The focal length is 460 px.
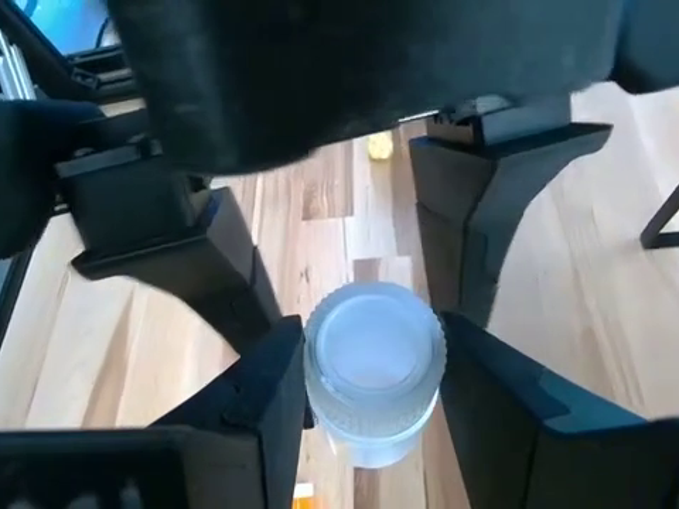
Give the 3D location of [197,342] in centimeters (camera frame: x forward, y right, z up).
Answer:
(35.2, -11.0, -6.8)

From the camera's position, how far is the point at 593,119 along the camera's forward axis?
0.367m

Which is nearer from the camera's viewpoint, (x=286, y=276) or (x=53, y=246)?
(x=286, y=276)

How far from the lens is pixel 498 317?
1.023 ft

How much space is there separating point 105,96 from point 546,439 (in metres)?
0.558

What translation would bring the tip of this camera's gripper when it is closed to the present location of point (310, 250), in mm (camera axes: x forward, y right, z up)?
(257, -31, 22)

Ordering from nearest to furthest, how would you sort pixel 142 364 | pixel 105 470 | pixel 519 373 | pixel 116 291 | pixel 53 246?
pixel 105 470 < pixel 519 373 < pixel 142 364 < pixel 116 291 < pixel 53 246

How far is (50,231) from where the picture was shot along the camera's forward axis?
17.19 inches

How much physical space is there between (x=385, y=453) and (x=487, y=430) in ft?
0.195

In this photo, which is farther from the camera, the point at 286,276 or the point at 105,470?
the point at 286,276

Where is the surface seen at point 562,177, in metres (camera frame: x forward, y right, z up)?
(0.348, 0.168, 0.058)

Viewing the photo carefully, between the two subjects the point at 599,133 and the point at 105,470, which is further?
the point at 599,133

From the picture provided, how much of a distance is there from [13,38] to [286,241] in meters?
0.336

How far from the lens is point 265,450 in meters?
0.065

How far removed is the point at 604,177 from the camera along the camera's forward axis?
0.340 metres

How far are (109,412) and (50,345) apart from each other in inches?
3.55

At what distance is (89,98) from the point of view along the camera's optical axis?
0.496m

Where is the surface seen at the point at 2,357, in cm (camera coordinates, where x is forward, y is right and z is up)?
(38.5, -29.1, -8.8)

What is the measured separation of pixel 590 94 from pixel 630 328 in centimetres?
19.8

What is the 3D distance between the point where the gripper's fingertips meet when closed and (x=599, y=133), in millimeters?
78

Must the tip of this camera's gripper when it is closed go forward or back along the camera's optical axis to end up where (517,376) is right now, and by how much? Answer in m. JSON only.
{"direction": "back", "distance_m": 0.036}

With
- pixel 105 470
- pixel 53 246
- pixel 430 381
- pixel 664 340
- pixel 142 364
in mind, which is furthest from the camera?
pixel 53 246

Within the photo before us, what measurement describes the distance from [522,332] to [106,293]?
33.4 centimetres

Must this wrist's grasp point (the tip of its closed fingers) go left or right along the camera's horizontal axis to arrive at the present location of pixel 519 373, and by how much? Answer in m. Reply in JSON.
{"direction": "right", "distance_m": 0.021}

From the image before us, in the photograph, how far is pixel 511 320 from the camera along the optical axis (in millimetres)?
309

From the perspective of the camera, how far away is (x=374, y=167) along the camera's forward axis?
38.8 centimetres

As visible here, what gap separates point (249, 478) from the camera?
58 millimetres
